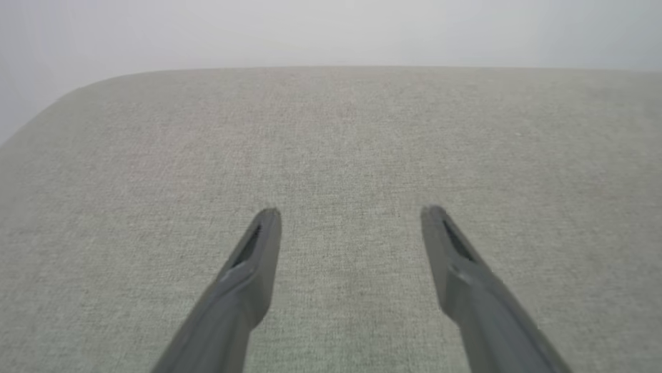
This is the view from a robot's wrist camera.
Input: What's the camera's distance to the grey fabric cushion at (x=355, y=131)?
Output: 277 mm.
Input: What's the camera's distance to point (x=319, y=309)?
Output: 174 mm.
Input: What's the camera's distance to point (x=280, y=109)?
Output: 315 mm.
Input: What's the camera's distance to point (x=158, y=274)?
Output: 196 mm.
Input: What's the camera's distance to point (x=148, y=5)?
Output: 501 mm.
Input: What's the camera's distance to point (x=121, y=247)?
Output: 211 mm.
